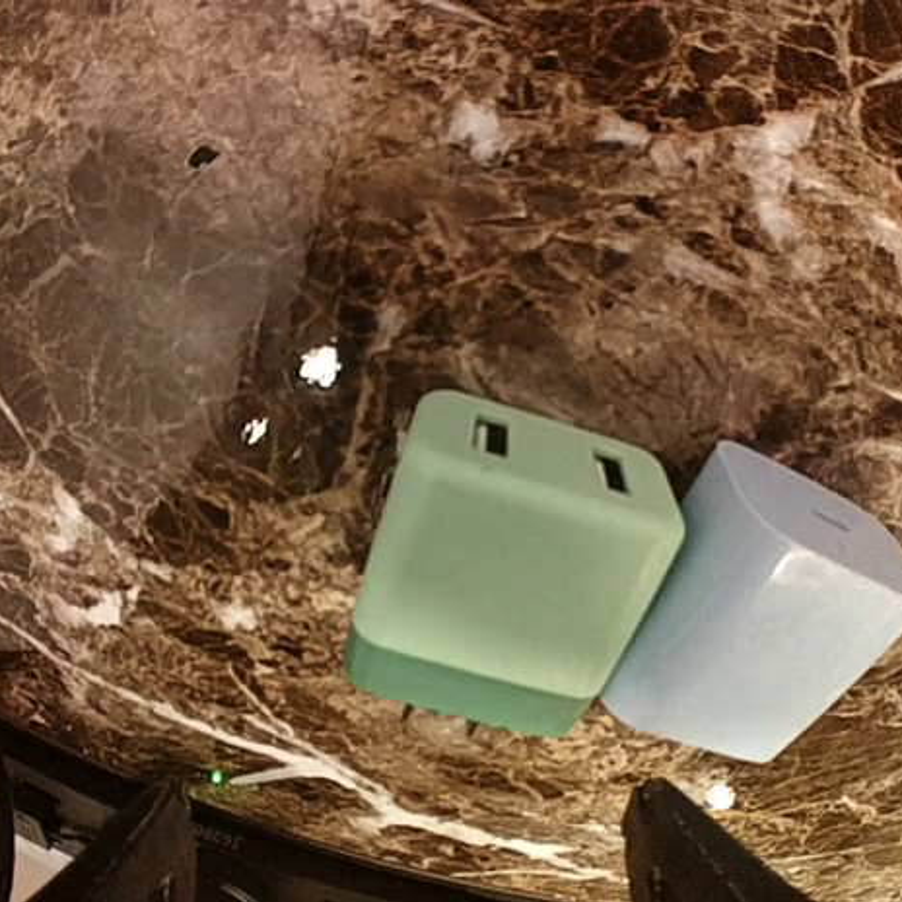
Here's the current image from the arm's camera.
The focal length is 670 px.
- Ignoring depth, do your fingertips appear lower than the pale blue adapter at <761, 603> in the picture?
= yes
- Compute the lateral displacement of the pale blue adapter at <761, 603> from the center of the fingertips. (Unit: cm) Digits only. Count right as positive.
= 4.7
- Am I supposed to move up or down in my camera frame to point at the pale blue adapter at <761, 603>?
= up
